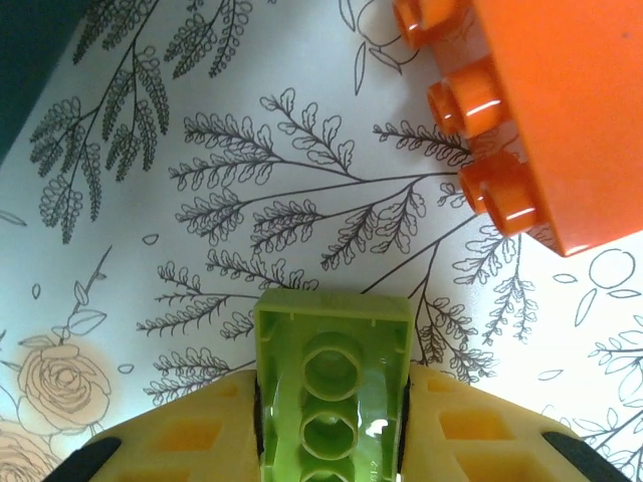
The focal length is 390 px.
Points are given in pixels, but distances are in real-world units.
Q1. How far would I have to move to get from pixel (x=56, y=273) to pixel (x=4, y=373) in a straight line?
A1. 3.7 centimetres.

Q2. Need depth of pixel (x=246, y=422) from the camera.
A2. 6.9 centimetres.

Q3. Pixel (x=282, y=139) — depth?
A3. 8.2 centimetres.

